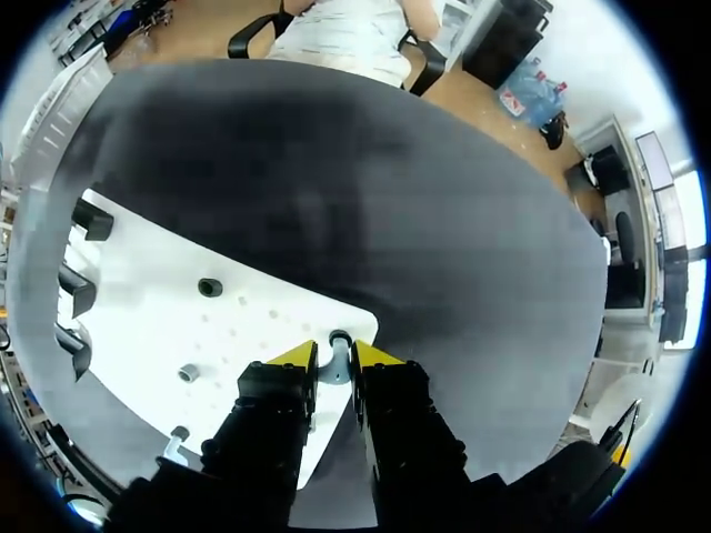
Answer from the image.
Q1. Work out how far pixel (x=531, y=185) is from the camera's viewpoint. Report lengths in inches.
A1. About 6.7 in from the camera.

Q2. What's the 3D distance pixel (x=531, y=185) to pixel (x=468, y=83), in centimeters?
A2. About 164.5 cm, straight-line.

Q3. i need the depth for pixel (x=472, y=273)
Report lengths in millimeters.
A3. About 151 mm from the camera.

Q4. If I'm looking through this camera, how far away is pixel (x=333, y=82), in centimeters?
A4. Pixel (x=333, y=82) sits about 15.9 cm away.

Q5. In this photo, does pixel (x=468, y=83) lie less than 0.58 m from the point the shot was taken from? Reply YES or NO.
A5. NO.

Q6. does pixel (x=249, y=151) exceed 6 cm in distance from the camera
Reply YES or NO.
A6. YES.

